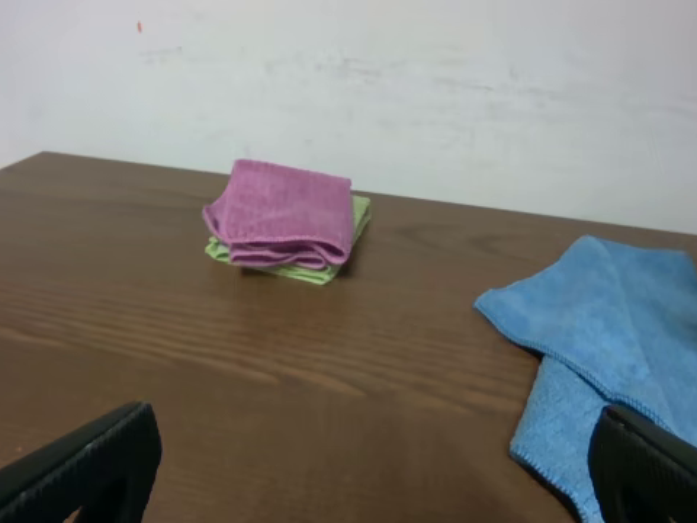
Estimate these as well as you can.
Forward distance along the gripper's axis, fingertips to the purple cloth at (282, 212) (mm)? 332 millimeters.
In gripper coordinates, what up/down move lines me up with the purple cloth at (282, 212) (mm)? Down 75 millimeters.
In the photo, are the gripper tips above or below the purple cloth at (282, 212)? Below.
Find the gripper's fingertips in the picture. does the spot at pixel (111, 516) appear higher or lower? Lower.
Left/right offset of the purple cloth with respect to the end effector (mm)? Left 81 millimeters.
